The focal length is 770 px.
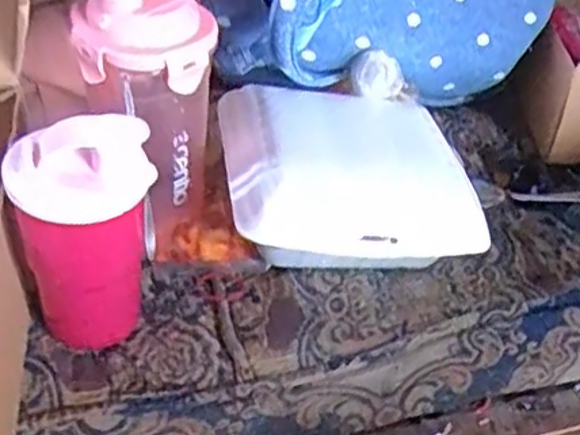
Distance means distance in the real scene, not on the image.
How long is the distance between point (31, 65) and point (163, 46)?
199 mm

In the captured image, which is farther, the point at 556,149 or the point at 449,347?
the point at 556,149

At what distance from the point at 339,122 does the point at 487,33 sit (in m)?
0.169

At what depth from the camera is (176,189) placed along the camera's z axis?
55.8cm

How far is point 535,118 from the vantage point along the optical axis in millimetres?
701

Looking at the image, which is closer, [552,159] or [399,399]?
[399,399]

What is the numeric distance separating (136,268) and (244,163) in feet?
0.390

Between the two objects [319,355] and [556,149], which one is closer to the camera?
[319,355]

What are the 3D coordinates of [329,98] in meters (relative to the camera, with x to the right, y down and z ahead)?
(0.033, -0.096, 0.633)

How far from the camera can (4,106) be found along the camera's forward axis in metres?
0.545

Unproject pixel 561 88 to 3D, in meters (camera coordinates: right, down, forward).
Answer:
(0.235, -0.112, 0.656)

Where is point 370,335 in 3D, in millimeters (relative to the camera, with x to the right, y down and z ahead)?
(56, 82, 530)

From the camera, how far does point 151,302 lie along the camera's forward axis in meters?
0.556

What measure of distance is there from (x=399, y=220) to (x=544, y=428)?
187 millimetres

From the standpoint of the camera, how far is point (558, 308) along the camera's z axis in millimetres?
552

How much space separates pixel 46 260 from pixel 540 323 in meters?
0.338

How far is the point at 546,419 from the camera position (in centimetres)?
54.1

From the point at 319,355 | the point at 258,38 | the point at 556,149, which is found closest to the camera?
the point at 319,355

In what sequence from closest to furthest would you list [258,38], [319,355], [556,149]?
[319,355]
[258,38]
[556,149]

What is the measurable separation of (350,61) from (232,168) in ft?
0.546

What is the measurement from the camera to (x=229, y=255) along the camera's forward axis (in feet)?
1.883

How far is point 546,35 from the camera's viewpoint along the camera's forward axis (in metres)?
0.694

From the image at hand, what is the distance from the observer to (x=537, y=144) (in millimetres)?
705
